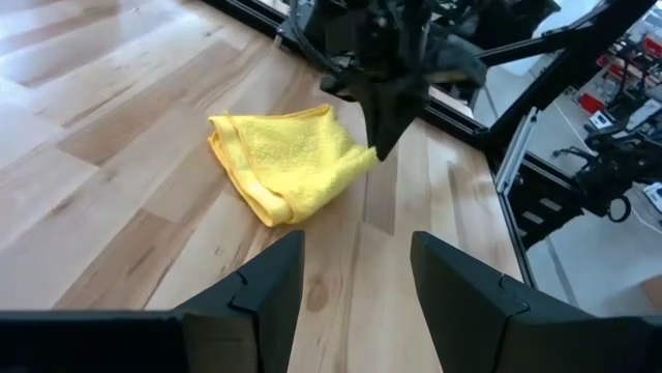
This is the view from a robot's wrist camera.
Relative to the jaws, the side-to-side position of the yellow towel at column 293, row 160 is 2.1 inches to the left.
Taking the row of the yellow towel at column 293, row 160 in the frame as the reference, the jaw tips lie below it.
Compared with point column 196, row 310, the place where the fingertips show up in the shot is higher.
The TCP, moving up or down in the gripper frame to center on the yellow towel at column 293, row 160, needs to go 1.4 inches down.
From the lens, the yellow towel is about 13.8 inches away.
